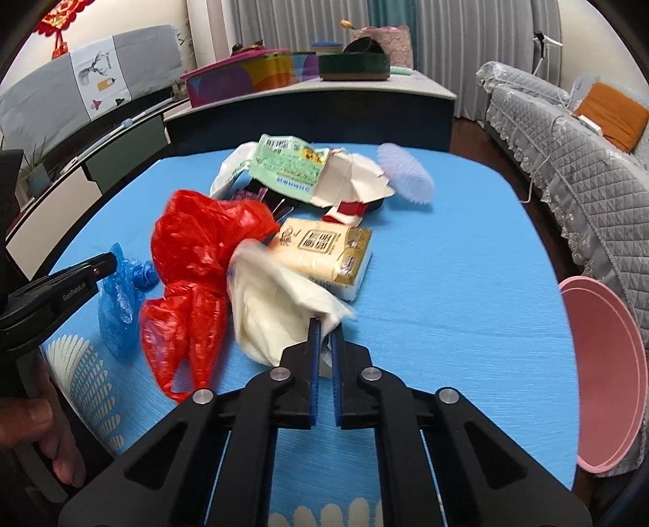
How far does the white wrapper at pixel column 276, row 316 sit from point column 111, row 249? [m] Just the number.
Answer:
0.196
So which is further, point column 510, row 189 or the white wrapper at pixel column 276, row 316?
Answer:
point column 510, row 189
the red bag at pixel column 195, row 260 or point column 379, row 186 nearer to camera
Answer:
red bag at pixel column 195, row 260
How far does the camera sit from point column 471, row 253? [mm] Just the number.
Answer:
191
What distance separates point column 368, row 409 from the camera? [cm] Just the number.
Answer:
6.6
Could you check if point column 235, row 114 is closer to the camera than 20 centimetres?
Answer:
Nope
